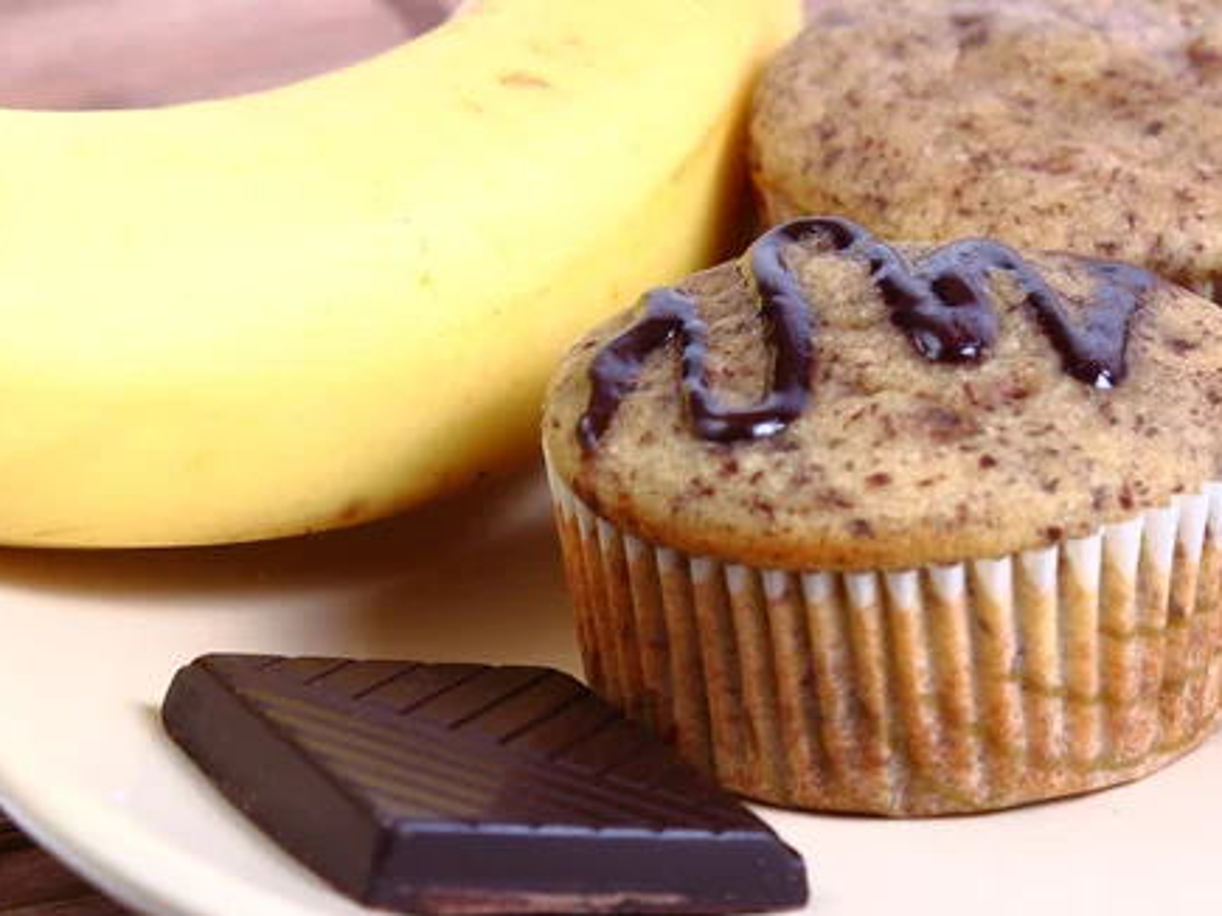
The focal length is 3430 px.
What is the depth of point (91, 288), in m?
0.33
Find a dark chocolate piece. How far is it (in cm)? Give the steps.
Location: (473, 790)
Edges: (164, 712), (804, 875)
Size in pixels = √((804 - 164)² + (875 - 712)²) = 660 px
Real size ≈ 5.7 cm
Distance = focal length · real size / size in pixels = 3430 · 5.7 / 660 = 29.6 cm
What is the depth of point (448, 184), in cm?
34.5
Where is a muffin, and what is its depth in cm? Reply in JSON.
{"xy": [917, 518], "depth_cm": 30.3}
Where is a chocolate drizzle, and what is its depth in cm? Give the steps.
Location: (911, 302)
Edges: (591, 363), (1153, 279)
Size in pixels = √((1153 - 591)² + (363 - 279)²) = 568 px
Real size ≈ 5.3 cm
Distance = focal length · real size / size in pixels = 3430 · 5.3 / 568 = 32.0 cm
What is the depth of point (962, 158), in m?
0.37
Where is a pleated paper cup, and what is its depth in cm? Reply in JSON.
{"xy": [934, 656], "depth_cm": 31.2}
